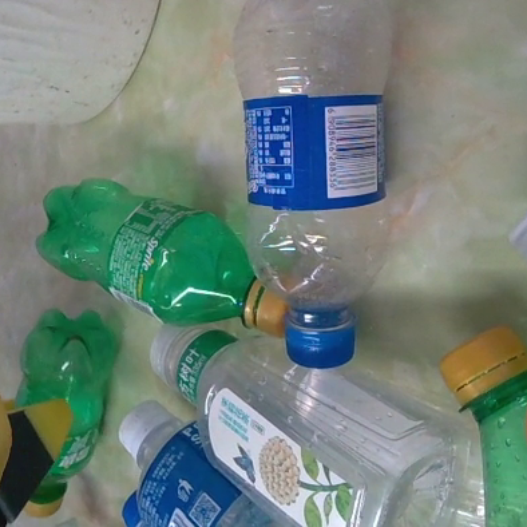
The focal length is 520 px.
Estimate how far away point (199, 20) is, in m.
0.307
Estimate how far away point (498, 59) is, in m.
0.197
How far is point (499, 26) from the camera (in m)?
0.196
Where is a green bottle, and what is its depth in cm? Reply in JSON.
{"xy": [167, 258], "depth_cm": 25.3}
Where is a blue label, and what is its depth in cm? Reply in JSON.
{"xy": [313, 149], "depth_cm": 18.9}
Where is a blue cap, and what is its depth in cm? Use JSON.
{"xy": [313, 347], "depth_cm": 21.7}
